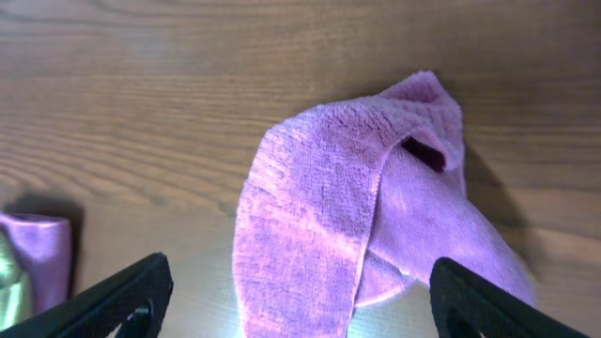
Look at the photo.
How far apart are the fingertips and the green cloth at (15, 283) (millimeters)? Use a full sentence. The straight-line distance between the gripper tips and the green cloth at (15, 283) is 342 millimeters.
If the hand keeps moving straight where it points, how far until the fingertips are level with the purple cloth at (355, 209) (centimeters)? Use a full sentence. Along the tool axis, the purple cloth at (355, 209) sits beyond the tool tip by 8.9 centimeters.
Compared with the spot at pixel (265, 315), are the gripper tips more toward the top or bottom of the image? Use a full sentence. The gripper tips are closer to the top edge than the spot at pixel (265, 315).
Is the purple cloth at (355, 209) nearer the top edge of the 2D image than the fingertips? Yes.
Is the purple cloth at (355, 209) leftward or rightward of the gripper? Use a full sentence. Horizontally, the purple cloth at (355, 209) is offset from the gripper to the right.
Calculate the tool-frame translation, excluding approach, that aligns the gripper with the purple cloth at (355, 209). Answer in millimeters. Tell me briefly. Shift 35 millimeters right and 31 millimeters down.
